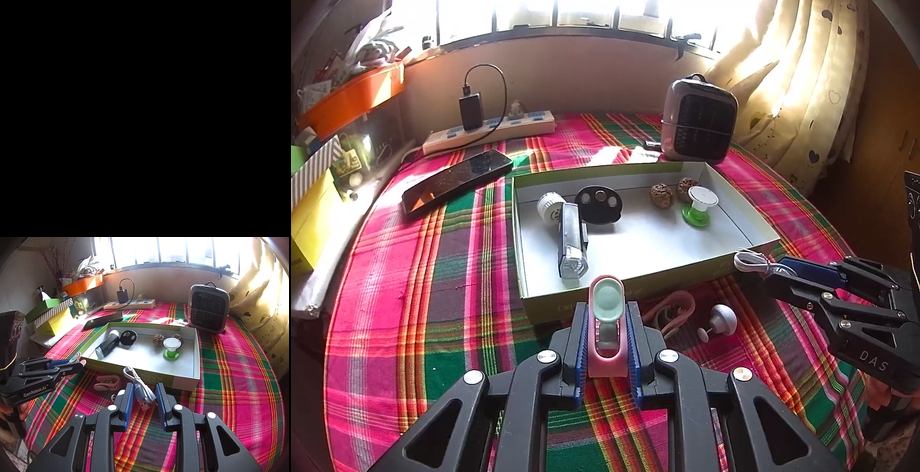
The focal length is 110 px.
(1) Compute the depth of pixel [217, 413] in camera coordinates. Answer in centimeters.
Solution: 12.9 cm
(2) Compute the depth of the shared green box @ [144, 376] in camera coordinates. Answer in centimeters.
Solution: 16.8 cm
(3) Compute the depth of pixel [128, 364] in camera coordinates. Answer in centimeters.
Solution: 22.3 cm
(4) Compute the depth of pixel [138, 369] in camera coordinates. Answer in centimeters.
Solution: 16.1 cm
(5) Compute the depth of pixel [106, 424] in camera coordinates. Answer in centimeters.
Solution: 6.1 cm
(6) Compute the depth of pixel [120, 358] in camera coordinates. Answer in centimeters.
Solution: 23.7 cm
